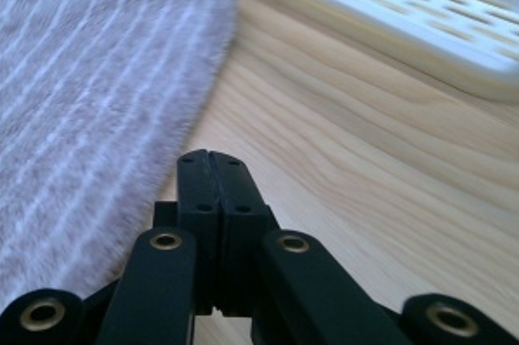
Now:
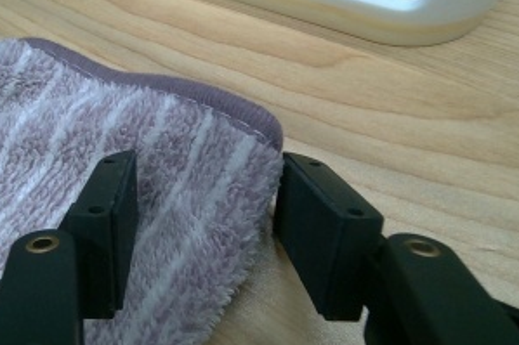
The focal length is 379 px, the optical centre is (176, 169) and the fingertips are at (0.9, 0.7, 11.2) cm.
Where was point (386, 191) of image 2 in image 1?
[451, 203]
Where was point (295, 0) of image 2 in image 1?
[404, 47]
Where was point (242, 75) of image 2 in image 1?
[346, 95]
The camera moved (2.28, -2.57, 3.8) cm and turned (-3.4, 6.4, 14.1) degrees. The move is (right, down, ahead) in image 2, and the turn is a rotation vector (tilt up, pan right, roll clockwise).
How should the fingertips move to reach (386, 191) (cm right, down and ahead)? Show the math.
Match in image 1: (451, 203)
Lens distortion: small
Without the rotation = (451, 203) rotated by (3.4, -6.4, -14.1) degrees = (389, 121)
Parallax in y = 121 - 191 = -70 px
Pixels from centre = 121 - 169 = -48 px
Depth = (focal length × move down - pixels from centre × move ahead) / parallax = (379 × (-2.57) - (-48) × 3.8) / (-70) = (-974.03 - (-182.4)) / (-70) = -791.63 / (-70) = 11.3 cm
Right of the camera = (x - centre x) × depth / focal length = (386 - 176) × 11.3 / 379 = 6.3 cm
Down from the camera = (y - centre y) × depth / focal length = (191 - 169) × 11.3 / 379 = 0.7 cm
From the fingertips = (right, down, depth) - fingertips = (6.3, 0.7, 11.3) - (0.9, 0.7, 11.2) = (5.4, 0.0, 0.1) cm
Between the fingers? no
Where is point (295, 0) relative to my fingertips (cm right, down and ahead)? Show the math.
Match in image 1: (404, 47)
Lens distortion: small
Without the rotation = (404, 47) rotated by (3.4, -6.4, -14.1) degrees = (318, -17)
Parallax in x = 318 - 295 = 23 px
Pixels from centre = 318 - 176 = 142 px
Depth = (focal length × move right - pixels from centre × move ahead) / parallax = (379 × 2.28 - 142 × 3.8) / 23 = (864.12 - 539.6) / 23 = 324.52 / 23 = 14.1 cm
Right of the camera = (x - centre x) × depth / focal length = (295 - 176) × 14.1 / 379 = 4.4 cm
Down from the camera = (y - centre y) × depth / focal length = (0 - 169) × 14.1 / 379 = -6.3 cm
From the fingertips = (right, down, depth) - fingertips = (4.4, -6.3, 14.1) - (0.9, 0.7, 11.2) = (3.5, -7.0, 2.9) cm
Between the fingers? no
